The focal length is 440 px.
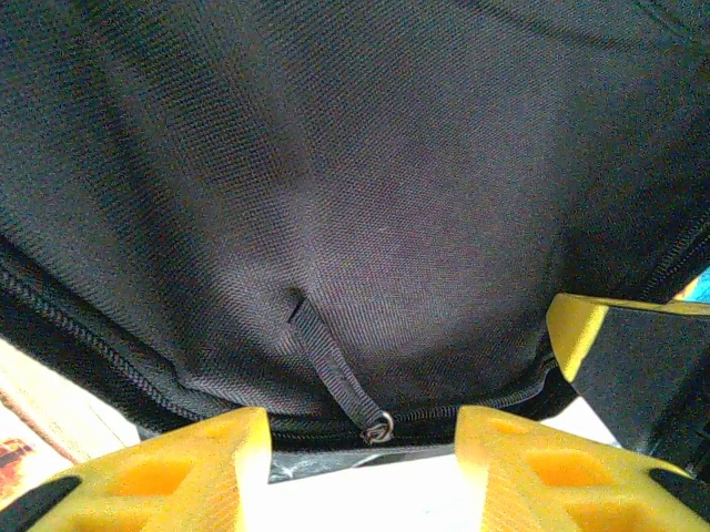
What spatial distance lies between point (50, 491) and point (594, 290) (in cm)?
21.1

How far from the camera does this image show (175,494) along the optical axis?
0.200 ft

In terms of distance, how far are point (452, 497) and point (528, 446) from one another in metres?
0.278

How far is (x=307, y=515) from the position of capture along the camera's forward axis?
0.930 ft

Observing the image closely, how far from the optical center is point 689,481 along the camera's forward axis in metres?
0.061

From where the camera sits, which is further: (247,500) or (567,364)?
(567,364)

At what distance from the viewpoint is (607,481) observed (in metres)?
0.063

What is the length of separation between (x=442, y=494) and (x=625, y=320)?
209 millimetres

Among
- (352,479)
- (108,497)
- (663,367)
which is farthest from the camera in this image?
(352,479)

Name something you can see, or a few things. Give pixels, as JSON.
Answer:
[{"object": "large soft black fabric backpack", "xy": [388, 166]}, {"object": "small shiny metal ring", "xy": [379, 426]}]

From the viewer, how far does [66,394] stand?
20.2 centimetres

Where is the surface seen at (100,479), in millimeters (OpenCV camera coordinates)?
(-38, 32, 64)

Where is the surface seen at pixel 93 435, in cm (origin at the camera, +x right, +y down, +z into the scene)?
(-12.7, 8.3, 21.0)

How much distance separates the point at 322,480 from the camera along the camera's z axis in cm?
27.3

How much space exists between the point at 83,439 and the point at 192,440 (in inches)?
6.74

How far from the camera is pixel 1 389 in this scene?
6.91 inches

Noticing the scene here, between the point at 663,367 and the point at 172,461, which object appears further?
the point at 663,367

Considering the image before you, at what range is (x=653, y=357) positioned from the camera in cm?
15.0
